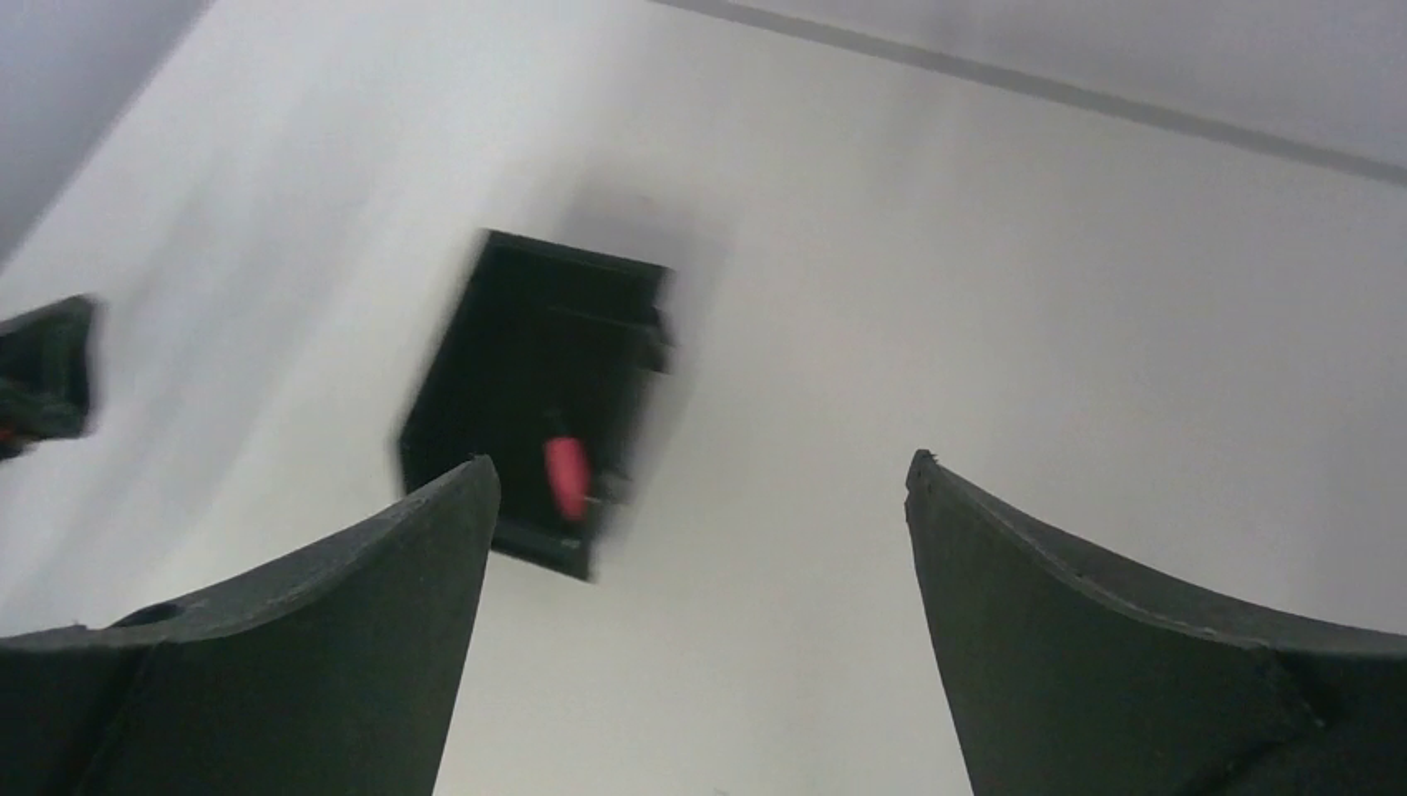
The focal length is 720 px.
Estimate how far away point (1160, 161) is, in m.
0.49
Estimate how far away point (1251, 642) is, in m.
0.06
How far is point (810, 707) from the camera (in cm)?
39.5
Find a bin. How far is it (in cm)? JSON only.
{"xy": [573, 259], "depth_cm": 41.2}
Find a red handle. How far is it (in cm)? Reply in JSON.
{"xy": [566, 476], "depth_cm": 41.9}
